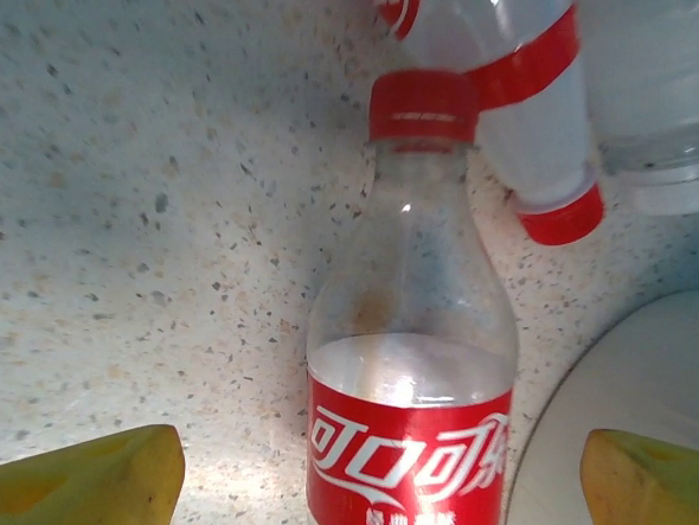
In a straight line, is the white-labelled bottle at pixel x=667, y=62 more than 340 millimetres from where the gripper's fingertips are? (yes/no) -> No
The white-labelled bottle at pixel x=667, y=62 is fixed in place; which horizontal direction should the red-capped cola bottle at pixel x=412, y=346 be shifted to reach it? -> right
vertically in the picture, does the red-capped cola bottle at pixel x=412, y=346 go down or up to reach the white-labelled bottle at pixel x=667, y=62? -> up
